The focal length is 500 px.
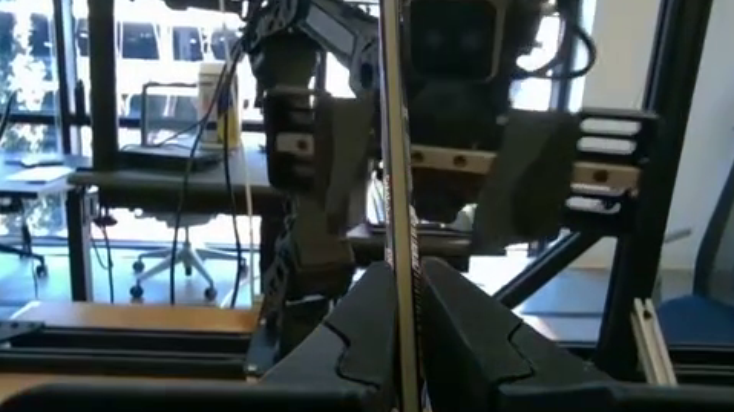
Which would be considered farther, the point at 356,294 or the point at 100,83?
the point at 100,83

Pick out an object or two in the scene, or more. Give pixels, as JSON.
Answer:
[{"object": "thin dark pencil", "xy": [393, 147]}]

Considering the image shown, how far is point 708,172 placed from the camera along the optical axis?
10.281 feet

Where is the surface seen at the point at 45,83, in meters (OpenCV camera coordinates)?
(-2.002, -0.761, 2.942)

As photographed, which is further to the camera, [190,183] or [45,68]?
[45,68]

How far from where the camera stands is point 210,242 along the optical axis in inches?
112.26

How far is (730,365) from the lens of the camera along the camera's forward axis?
615 millimetres

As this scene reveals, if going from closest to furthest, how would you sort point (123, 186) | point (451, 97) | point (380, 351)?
point (380, 351)
point (451, 97)
point (123, 186)

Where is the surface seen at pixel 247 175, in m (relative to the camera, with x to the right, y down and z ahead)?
(-0.215, -0.055, 0.874)

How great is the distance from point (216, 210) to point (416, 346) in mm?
802

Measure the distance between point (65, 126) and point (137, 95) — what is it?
49.6 cm

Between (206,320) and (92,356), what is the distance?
0.141 m

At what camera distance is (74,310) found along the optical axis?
635mm

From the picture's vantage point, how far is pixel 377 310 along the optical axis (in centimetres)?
8.0

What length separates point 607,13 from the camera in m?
2.928

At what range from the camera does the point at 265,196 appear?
84.0 centimetres

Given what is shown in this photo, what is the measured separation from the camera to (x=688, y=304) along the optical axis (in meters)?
1.568

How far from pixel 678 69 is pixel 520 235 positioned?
362 mm
